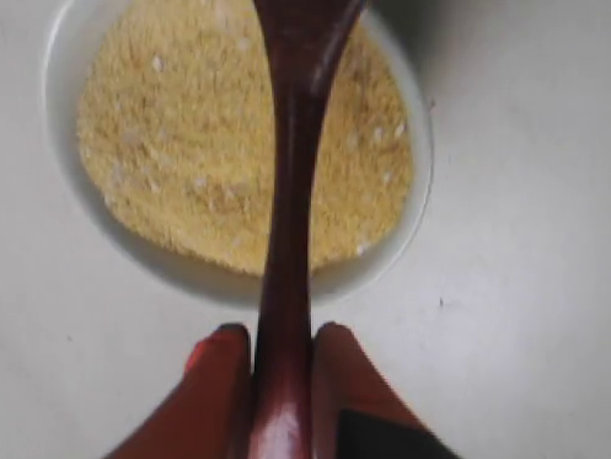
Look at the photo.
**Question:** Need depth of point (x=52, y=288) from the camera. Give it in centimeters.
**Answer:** 31.4 cm.

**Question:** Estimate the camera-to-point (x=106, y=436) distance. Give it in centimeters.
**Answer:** It's about 36.0 cm away.

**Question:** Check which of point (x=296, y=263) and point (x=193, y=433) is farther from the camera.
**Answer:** Point (x=296, y=263) is more distant.

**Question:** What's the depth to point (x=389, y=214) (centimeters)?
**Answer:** I'd say 17.4 cm.

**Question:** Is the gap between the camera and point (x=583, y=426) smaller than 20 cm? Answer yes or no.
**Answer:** No

